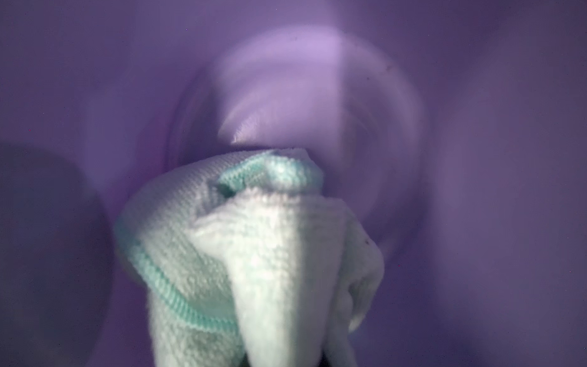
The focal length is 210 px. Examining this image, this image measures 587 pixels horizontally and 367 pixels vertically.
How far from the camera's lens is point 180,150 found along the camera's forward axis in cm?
12.1

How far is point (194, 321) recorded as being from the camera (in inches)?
2.95

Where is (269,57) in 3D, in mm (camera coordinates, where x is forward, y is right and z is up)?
(118, -14, 66)

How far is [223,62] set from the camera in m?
0.113

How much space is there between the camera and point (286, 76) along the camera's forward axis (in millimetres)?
122

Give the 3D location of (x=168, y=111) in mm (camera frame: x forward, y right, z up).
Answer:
(108, -65, 35)

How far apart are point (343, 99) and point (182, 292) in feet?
0.405

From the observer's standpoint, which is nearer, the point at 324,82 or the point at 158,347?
the point at 158,347

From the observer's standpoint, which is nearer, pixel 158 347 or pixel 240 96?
pixel 158 347

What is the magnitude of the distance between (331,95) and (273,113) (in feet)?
0.120

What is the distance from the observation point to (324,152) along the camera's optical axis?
13.8 cm

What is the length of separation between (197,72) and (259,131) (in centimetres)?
4.3

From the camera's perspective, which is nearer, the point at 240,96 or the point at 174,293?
the point at 174,293

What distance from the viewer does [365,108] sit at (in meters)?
0.135

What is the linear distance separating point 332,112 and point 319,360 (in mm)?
115

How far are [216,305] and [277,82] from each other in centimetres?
10.7

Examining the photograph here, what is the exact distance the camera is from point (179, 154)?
12.1 cm

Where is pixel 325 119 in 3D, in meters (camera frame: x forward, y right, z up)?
(0.133, 0.020, 0.037)

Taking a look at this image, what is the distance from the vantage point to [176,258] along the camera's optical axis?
0.075 metres

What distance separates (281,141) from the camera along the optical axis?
131 mm

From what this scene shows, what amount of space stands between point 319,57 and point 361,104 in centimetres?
3.7
